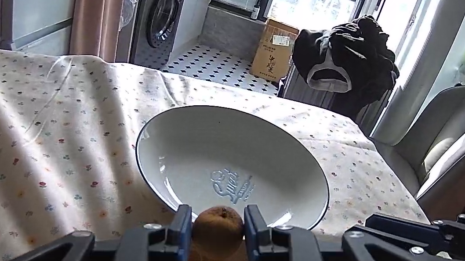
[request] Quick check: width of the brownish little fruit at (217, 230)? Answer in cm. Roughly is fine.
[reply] 2cm, roughly.
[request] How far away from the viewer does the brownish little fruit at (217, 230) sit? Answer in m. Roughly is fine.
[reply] The depth is 0.13m.
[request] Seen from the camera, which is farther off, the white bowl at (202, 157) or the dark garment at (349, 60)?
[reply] Probably the dark garment.
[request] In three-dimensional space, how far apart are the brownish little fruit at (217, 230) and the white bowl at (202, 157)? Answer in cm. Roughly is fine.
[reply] Around 25cm, point to point.
